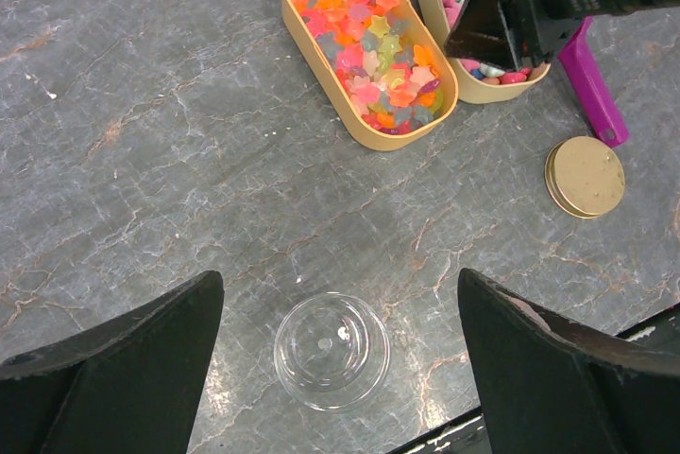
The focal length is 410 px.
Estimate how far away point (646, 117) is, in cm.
44.6
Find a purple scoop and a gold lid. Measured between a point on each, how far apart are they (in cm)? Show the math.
Purple scoop: pixel (577, 61), depth: about 39.9 cm
Gold lid: pixel (586, 183), depth: about 40.2 cm
Offset across the image: about 12.1 cm
Depth offset = 40.2 - 39.9 = 0.3 cm
Distance = sqrt(offset across the image^2 + depth offset^2) = sqrt(12.1^2 + 0.3^2) = 12.1 cm
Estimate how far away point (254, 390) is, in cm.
32.6
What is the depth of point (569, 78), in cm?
41.5
